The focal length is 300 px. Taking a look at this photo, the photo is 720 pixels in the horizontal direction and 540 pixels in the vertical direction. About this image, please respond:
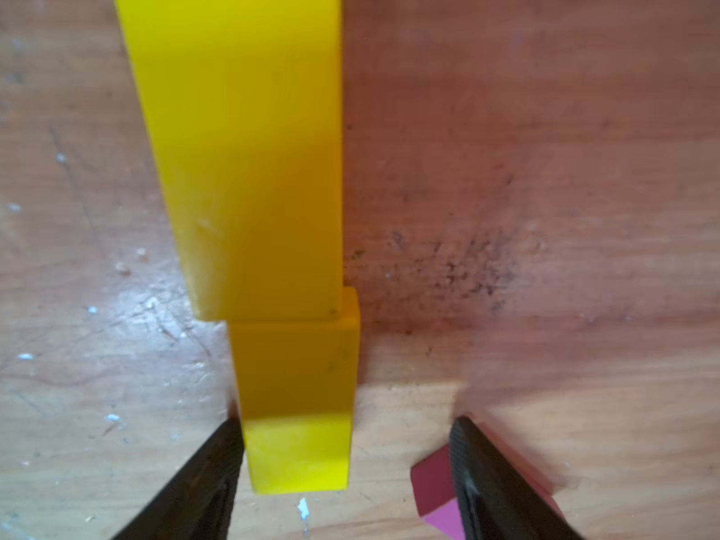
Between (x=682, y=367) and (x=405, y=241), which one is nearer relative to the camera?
(x=405, y=241)

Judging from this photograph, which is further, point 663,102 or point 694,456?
point 694,456

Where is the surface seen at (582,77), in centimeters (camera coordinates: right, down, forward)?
(4.6, -3.7, 6.4)

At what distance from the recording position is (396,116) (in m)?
0.063

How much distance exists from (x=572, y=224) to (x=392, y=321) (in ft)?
0.168

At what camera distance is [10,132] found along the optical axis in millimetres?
56

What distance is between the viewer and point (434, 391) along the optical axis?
0.098m

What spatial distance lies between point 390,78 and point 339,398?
67 mm

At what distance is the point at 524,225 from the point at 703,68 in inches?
1.74

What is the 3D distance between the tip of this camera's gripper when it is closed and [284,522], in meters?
0.060

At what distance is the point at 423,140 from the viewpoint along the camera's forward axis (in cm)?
6.5

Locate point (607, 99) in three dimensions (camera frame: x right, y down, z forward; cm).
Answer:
(5.3, -3.4, 6.6)

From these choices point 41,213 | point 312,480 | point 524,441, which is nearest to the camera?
point 41,213

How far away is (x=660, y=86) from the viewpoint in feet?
0.217

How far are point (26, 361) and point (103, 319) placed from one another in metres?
0.027

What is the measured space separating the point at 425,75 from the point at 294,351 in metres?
0.060

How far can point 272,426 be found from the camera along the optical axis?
0.251 ft

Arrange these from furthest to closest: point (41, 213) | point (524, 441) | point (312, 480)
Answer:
1. point (524, 441)
2. point (312, 480)
3. point (41, 213)

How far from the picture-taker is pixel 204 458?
7.6 centimetres

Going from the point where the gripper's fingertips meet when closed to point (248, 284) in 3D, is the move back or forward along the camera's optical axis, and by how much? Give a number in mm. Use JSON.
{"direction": "back", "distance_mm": 38}

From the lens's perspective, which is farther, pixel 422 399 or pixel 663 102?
pixel 422 399

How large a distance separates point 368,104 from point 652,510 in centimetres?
20.5

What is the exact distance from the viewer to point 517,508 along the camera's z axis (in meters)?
0.064

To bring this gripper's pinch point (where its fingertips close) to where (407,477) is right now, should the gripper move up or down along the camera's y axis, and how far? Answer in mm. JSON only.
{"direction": "down", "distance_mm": 24}

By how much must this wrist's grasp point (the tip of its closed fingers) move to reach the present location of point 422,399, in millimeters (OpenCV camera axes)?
(23, -10, 3)

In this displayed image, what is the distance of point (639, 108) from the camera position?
0.067 m

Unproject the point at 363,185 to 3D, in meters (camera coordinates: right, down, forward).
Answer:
(0.001, -0.018, 0.068)
